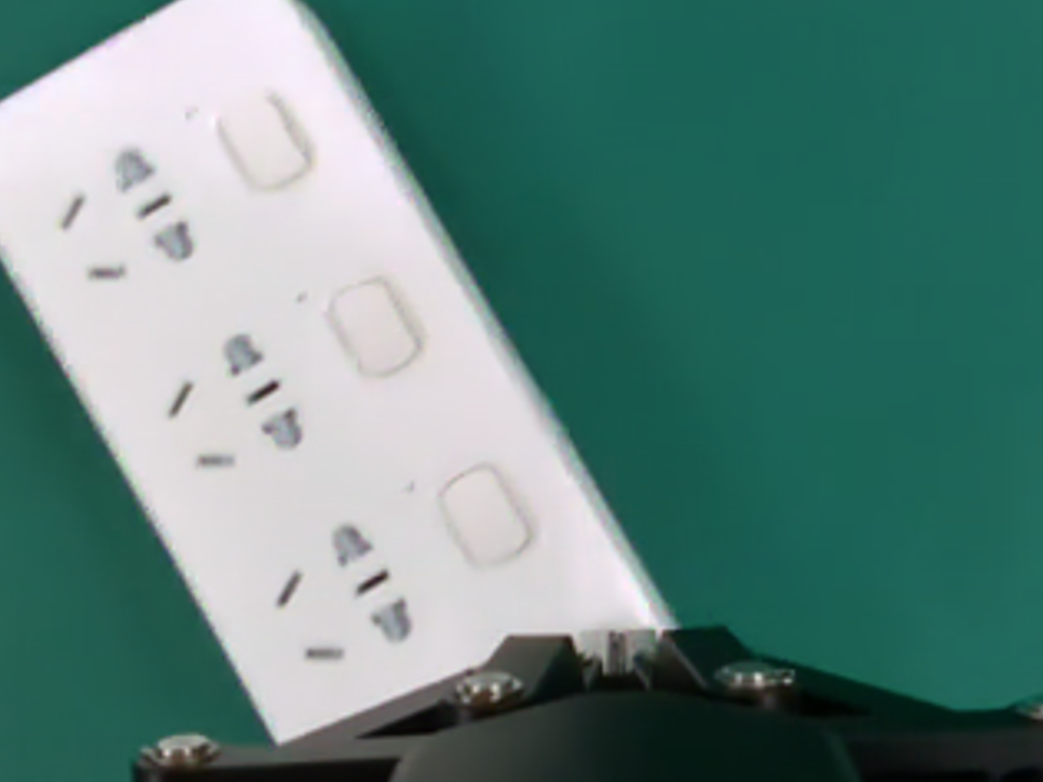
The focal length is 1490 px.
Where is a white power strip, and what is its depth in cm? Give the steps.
Position in the image: (375, 508)
Edges: (130, 480), (472, 284)
Span in pixels = √((472 − 130)² + (480 − 284)²) = 394 px
Real span ≈ 7.6 cm
Distance from the camera = focal length × real span ÷ span in pixels = 1490 × 7.6 ÷ 394 = 28.7 cm
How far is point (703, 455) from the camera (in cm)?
31.2
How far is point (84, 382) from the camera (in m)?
0.292
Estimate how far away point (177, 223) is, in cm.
29.2
